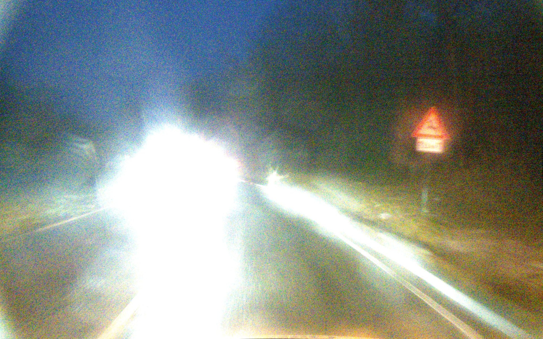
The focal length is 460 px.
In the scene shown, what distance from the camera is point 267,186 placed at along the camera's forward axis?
108 ft

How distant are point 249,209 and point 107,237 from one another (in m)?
8.16

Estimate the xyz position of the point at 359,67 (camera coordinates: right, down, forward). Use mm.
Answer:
(4732, -5381, 25913)

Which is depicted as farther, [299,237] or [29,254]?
[299,237]

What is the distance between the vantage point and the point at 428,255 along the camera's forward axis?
783 centimetres

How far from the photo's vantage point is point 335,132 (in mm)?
31722

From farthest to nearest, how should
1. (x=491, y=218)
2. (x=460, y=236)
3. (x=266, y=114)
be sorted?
(x=266, y=114)
(x=491, y=218)
(x=460, y=236)

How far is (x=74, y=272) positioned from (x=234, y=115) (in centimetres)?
5333

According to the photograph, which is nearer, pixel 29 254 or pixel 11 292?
pixel 11 292

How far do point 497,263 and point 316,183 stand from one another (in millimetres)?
19538

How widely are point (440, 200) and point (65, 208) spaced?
44.8 feet

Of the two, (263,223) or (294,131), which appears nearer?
(263,223)

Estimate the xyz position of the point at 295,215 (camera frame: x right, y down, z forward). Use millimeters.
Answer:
(640, 1566, 15313)

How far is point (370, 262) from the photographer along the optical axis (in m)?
7.94

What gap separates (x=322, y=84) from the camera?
27168mm

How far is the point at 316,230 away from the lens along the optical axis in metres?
11.9

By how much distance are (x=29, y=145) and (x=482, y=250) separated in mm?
51100

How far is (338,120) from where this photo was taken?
3224 cm

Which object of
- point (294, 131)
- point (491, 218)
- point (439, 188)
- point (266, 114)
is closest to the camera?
point (491, 218)

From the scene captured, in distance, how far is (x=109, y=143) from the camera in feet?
262

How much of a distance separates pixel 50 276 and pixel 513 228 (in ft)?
34.3

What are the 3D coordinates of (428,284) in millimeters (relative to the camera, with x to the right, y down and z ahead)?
(2136, 1579, 6401)

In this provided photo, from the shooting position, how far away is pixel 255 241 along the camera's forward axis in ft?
32.1
